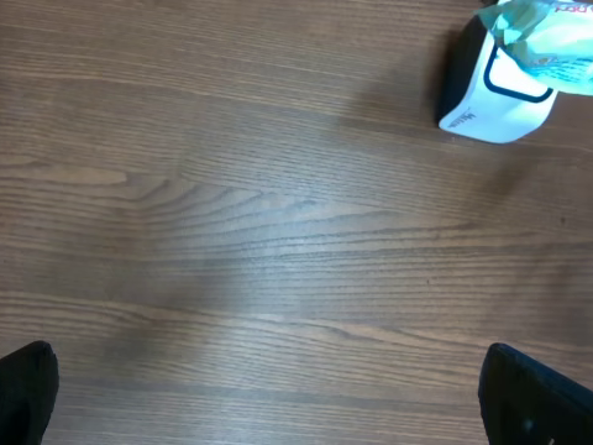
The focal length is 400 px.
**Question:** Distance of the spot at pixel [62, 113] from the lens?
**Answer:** 36.5 centimeters.

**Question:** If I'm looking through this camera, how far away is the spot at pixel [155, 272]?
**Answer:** 37.4 centimeters.

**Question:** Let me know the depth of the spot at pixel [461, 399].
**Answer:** 43.4 centimeters.

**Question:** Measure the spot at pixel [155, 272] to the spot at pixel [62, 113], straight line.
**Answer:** 17.7 centimeters.

